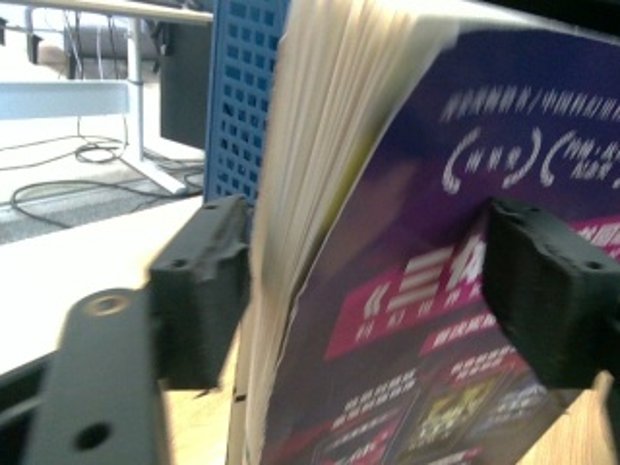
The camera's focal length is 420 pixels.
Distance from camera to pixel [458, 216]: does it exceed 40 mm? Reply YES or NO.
YES
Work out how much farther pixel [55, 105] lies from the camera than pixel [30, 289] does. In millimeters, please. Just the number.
1282
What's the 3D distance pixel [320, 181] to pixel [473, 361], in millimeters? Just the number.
105
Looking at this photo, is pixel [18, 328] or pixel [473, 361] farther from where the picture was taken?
pixel [18, 328]
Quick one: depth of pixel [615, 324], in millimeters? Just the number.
69
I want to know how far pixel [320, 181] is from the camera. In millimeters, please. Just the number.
94
